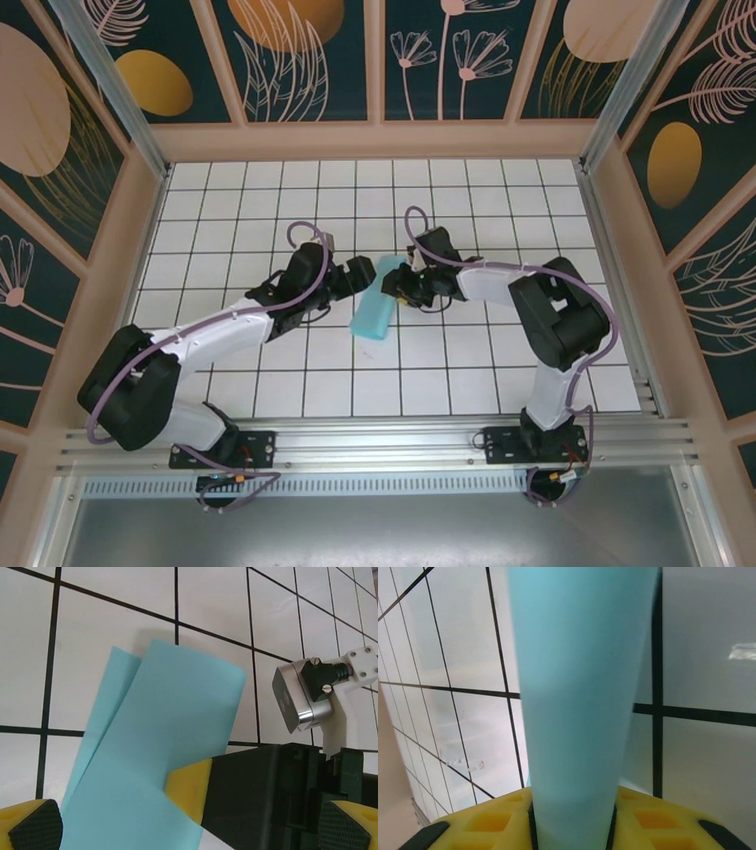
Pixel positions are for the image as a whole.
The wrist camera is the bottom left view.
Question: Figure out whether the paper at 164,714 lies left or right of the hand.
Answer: left

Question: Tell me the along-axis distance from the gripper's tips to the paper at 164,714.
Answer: 14.0 centimetres

